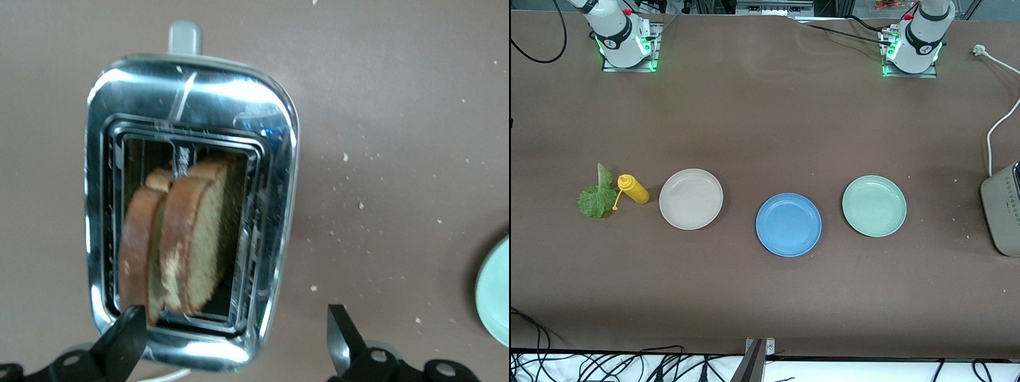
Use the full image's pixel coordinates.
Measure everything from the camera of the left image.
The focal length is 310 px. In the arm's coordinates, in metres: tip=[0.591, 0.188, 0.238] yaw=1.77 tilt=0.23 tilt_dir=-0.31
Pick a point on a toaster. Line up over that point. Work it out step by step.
Toaster: pixel (190, 92)
Where the gripper would land: (252, 254)
Offset right in the picture ≈ -0.037 m
Offset up in the picture ≈ 0.114 m
Picture right, in the arm's axes = (cos(yaw), sin(yaw)) = (cos(1.77), sin(1.77)) = (-0.198, 0.980)
Picture up, in the arm's axes = (-sin(yaw), cos(yaw)) = (-0.980, -0.198)
Move = offset right * picture right + offset up * picture up = -0.037 * (-0.198, 0.980) + 0.114 * (-0.980, -0.198) = (-0.104, -0.059) m
New position = tip + move = (0.591, 0.188) + (-0.104, -0.059) = (0.487, 0.129) m
Length of the move = sqrt((-0.104)^2 + (-0.059)^2) = 0.120 m
Lined up before moving (within 0.02 m)? 0.120 >= 0.02, so no
